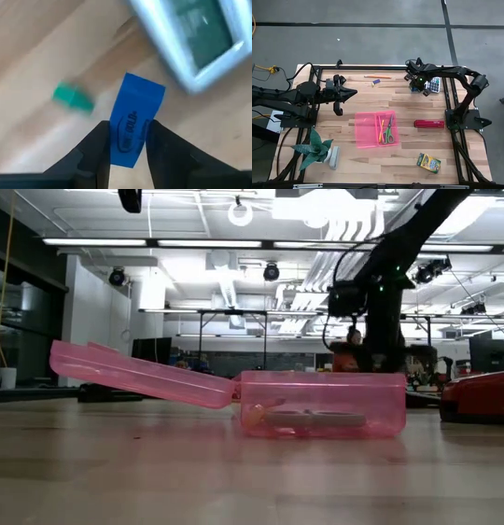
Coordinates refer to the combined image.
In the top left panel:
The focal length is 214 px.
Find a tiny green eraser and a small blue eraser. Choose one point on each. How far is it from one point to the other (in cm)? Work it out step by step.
Tiny green eraser: pixel (73, 97), depth ≈ 12.4 cm
Small blue eraser: pixel (137, 102), depth ≈ 9.6 cm
Offset across the image ≈ 3.4 cm
Depth offset = 12.4 − 9.6 = 2.8 cm
Total distance = √(offset across the image² + depth offset²) = √(3.4² + 2.8²) = 4.4 cm
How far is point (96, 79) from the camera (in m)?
0.127
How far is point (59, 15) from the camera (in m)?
0.116
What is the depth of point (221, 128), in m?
0.127
